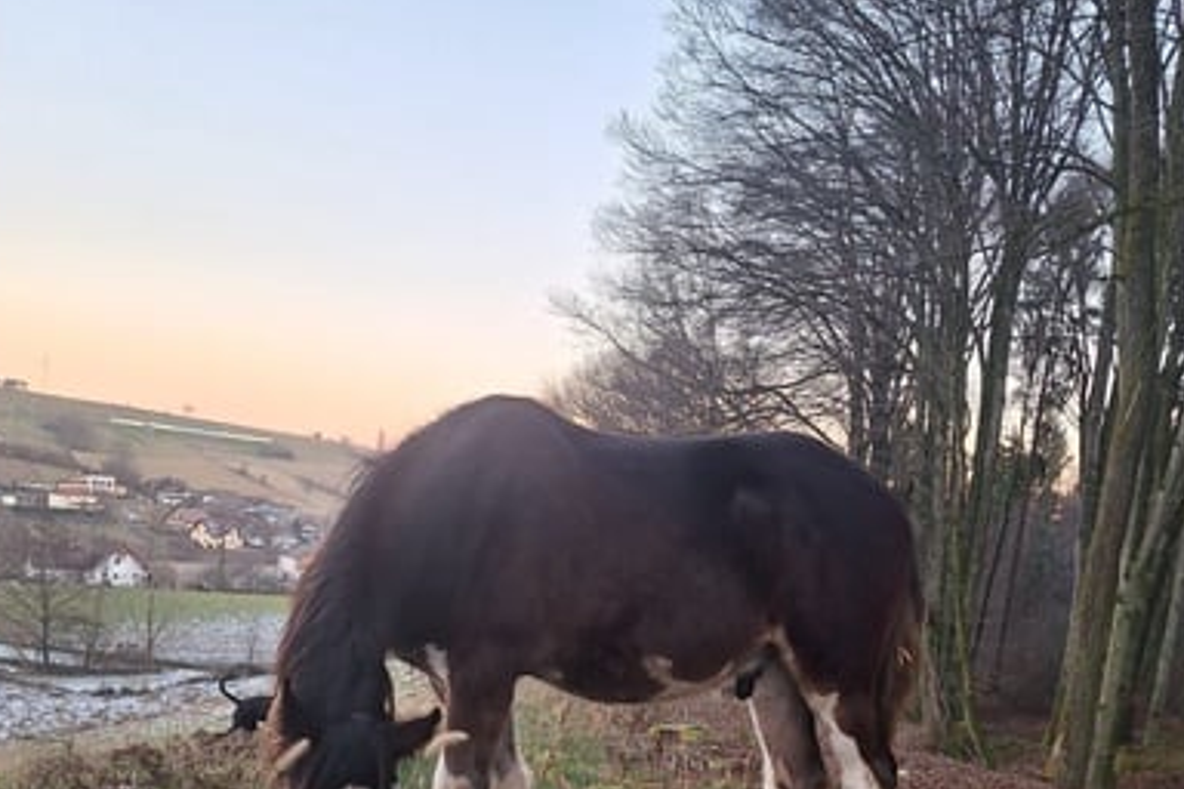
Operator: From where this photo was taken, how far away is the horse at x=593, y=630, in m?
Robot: 3.5
